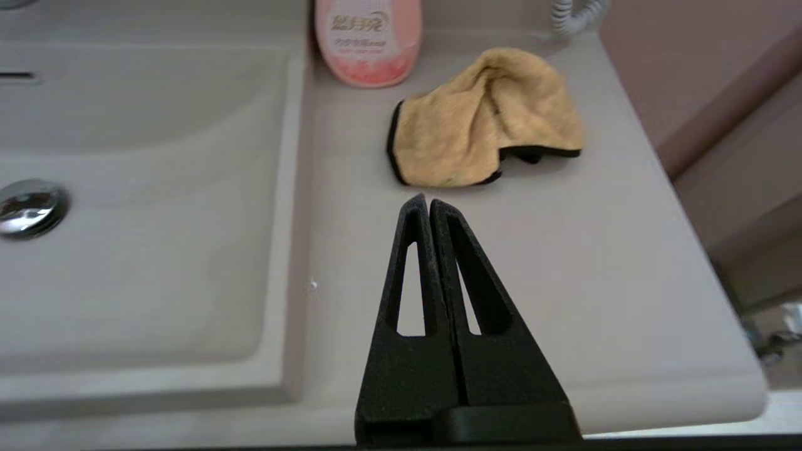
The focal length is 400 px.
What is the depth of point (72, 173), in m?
0.440
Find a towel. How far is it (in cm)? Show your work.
Position in the image: (482, 123)
Endpoints: (387, 145), (568, 92)
Size in the image = √((568 - 387)² + (145 - 92)²) = 189 px
True size ≈ 17.4 cm
Distance from the camera = focal length · true size / size in the image = 400 · 17.4 / 189 = 36.8 cm
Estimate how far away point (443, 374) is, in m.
0.074
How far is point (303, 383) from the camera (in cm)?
28.0
